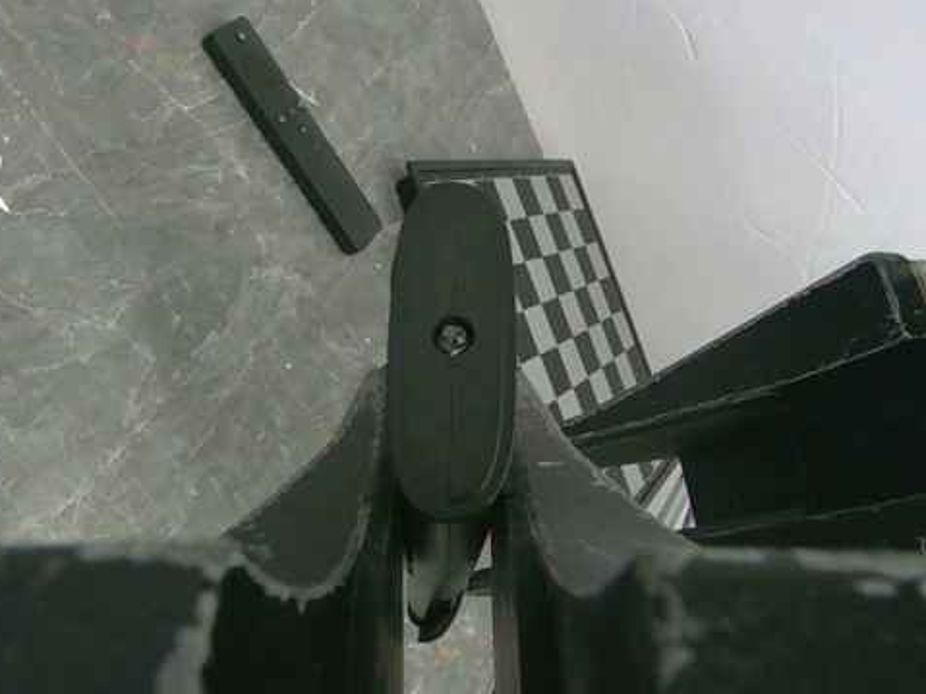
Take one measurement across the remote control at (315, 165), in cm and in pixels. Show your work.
Real size ≈ 14.8 cm
Edge pixels: (221, 28), (367, 242)
Size in pixels = √((367 - 221)² + (242 - 28)²) = 259 px
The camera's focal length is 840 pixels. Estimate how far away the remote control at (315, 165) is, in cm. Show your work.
Depth = focal length · real size / size in pixels = 840 · 14.8 / 259 = 48.0 cm
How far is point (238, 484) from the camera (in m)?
0.38
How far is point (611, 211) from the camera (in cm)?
85.0
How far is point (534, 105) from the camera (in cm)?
86.3
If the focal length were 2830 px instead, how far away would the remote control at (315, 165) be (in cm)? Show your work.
Depth = focal length · real size / size in pixels = 2830 · 14.8 / 259 = 161.7 cm
